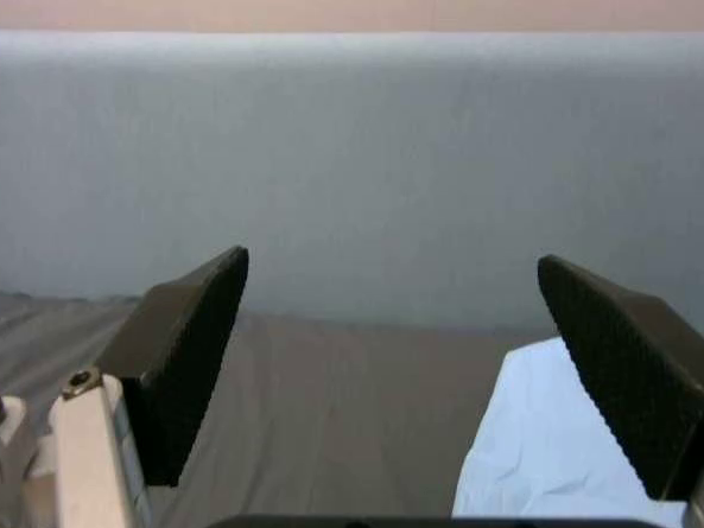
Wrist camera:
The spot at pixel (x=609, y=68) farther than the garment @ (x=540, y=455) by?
around 233 millimetres
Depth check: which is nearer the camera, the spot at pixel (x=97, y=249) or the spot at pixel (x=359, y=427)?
the spot at pixel (x=359, y=427)
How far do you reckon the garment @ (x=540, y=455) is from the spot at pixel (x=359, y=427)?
around 192 millimetres
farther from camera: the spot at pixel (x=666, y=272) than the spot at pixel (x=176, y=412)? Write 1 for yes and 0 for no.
1
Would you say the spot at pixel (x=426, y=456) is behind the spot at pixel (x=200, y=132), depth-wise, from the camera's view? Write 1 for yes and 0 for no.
0
